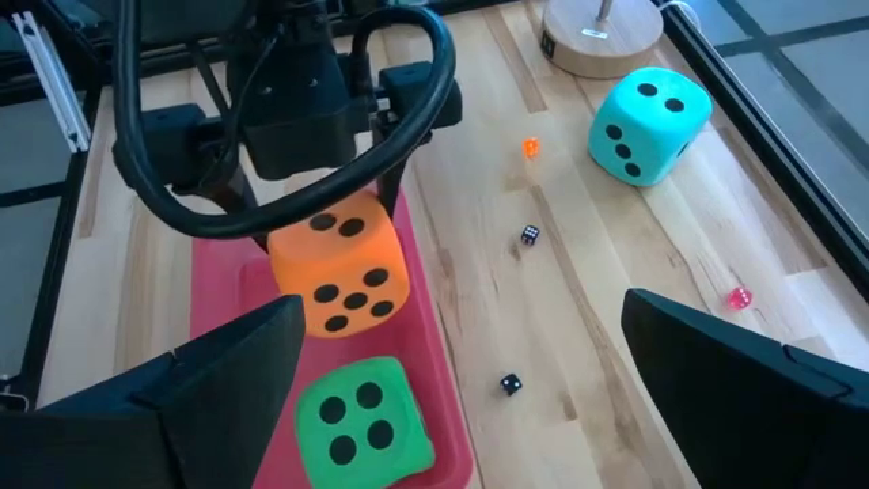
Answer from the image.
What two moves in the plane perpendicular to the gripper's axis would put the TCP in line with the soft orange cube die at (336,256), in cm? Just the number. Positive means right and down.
-6.9, 4.6

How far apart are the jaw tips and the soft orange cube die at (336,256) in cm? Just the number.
17.5

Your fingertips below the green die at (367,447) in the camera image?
No.

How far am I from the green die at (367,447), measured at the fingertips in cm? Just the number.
20.7

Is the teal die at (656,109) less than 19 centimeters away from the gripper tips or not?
No.

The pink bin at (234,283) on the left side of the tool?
Yes.

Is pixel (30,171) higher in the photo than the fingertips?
Yes.

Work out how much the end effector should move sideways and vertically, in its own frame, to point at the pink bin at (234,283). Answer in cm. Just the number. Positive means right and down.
-19.9, 12.7

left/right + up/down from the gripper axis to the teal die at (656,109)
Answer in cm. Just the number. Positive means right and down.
19.0, -3.0

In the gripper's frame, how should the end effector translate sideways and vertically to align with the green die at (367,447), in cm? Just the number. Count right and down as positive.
-5.1, 16.2

